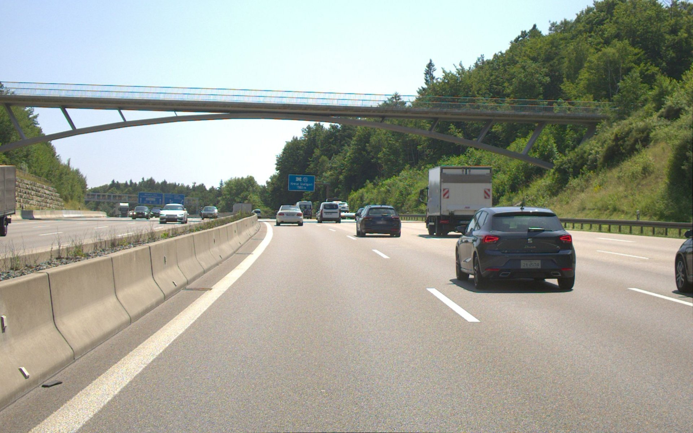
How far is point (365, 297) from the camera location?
19.4 metres

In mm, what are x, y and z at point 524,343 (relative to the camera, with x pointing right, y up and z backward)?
(1940, -1400, -13279)

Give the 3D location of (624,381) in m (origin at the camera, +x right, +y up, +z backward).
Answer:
(2.36, -1.42, -10.42)

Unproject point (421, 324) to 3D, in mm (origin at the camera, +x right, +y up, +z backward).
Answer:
(957, -1382, -15311)

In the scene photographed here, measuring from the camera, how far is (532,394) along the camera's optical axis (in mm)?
9838

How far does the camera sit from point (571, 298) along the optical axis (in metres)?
19.3

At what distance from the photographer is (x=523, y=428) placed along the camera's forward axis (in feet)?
27.2

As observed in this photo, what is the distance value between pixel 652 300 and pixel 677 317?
2.92 meters

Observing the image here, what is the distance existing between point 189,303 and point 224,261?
10.2m

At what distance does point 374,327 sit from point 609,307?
14.8 feet

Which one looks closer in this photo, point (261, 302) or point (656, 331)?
point (656, 331)

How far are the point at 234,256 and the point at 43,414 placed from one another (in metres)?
21.8

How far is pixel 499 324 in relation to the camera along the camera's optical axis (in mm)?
15289

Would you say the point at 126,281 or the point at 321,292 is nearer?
the point at 126,281

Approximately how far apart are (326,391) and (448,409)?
121 cm

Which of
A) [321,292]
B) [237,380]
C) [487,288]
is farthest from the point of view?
[487,288]

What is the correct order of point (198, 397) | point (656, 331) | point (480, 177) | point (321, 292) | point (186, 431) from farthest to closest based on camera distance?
point (480, 177), point (321, 292), point (656, 331), point (198, 397), point (186, 431)

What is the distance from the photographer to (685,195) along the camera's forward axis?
6961cm

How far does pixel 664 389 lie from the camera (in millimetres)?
10168

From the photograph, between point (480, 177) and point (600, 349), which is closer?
point (600, 349)

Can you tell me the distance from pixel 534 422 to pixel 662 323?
24.2 feet

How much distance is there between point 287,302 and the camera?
60.6 ft

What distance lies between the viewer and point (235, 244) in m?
33.4
